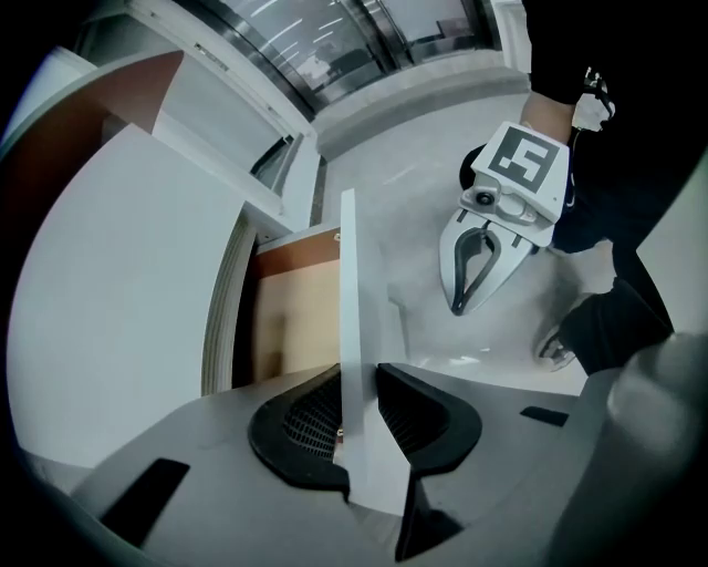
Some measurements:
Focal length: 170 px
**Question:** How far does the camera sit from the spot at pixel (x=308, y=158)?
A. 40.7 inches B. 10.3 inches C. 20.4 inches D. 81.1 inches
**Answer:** A

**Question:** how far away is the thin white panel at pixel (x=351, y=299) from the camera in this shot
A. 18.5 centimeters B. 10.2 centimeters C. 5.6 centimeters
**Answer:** B

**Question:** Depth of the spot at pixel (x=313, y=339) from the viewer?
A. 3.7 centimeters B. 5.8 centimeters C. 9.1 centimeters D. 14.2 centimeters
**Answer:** D

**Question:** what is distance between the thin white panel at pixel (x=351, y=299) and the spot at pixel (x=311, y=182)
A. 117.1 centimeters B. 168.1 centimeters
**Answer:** A

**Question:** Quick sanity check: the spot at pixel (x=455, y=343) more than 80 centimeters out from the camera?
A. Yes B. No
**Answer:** B

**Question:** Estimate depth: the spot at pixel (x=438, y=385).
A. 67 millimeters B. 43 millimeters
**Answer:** A

